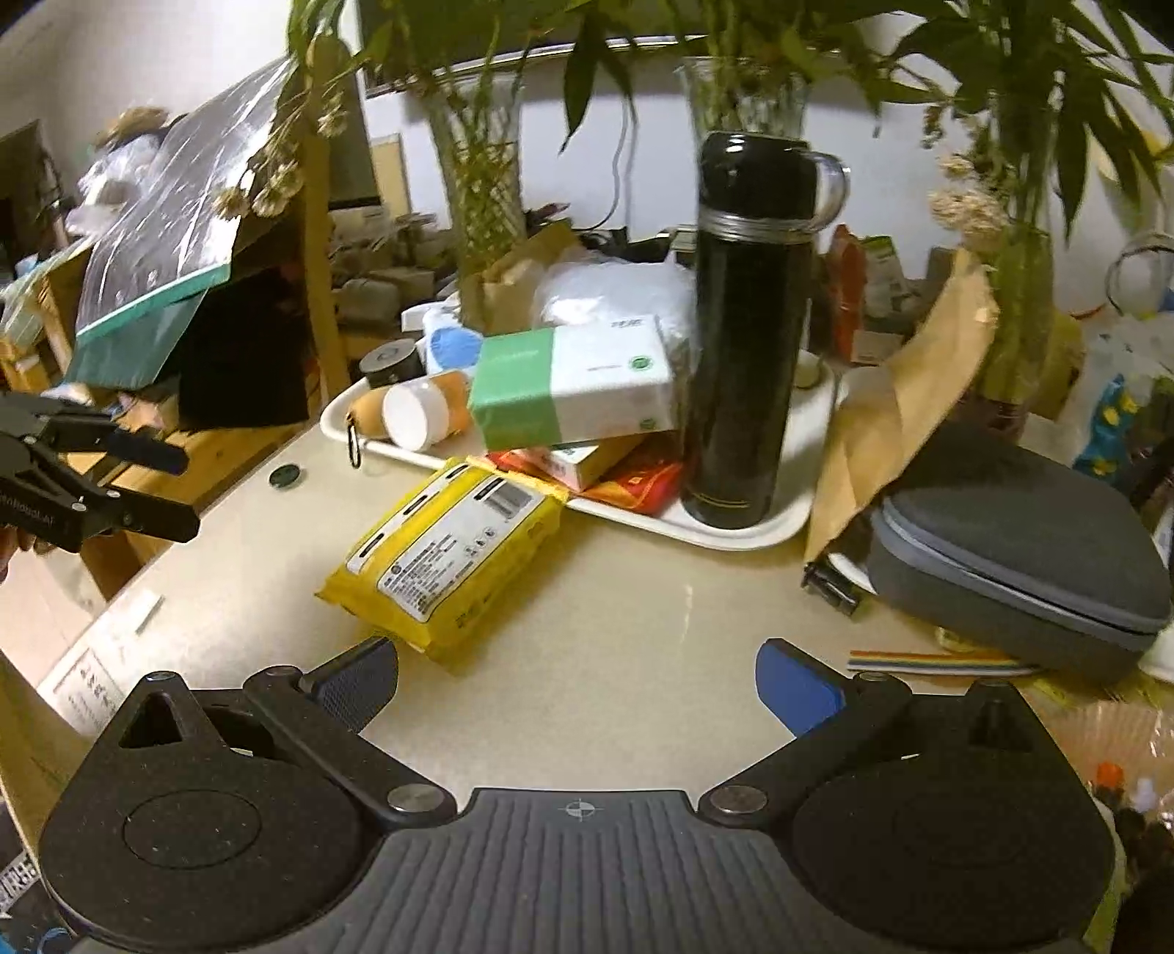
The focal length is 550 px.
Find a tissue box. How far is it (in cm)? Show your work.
Position in the image: (601, 379)
Edge pixels: (470, 397), (671, 372)
Span in the image = sqrt((671 - 470)^2 + (397 - 372)^2) = 203 px
Actual span: about 13.0 cm
Depth = focal length * actual span / span in the image = 550 * 13.0 / 203 = 35.2 cm
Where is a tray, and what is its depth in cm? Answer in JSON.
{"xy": [813, 405], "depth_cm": 45.3}
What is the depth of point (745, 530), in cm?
35.1
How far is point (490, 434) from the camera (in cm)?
36.5
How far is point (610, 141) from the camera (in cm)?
86.3
